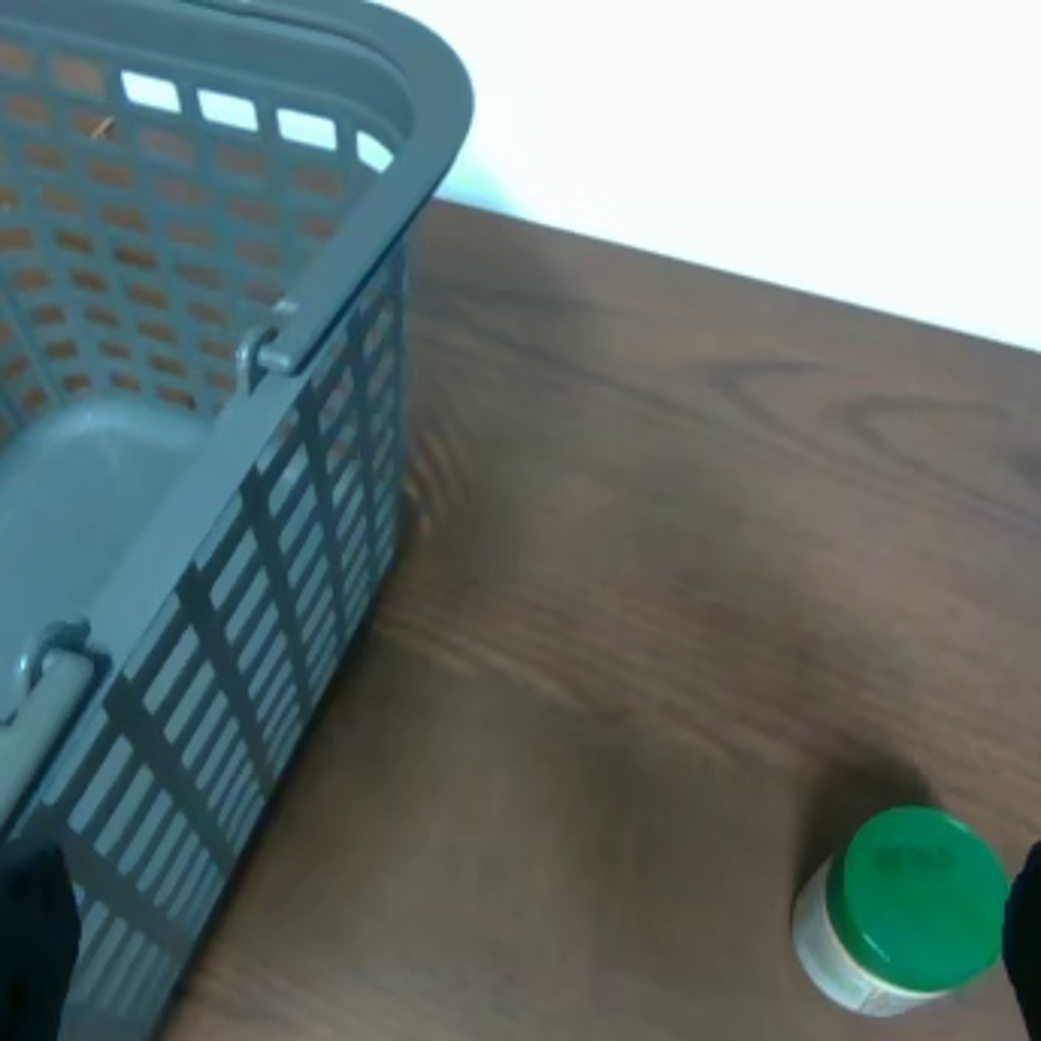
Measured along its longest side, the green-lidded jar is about 4 inches.
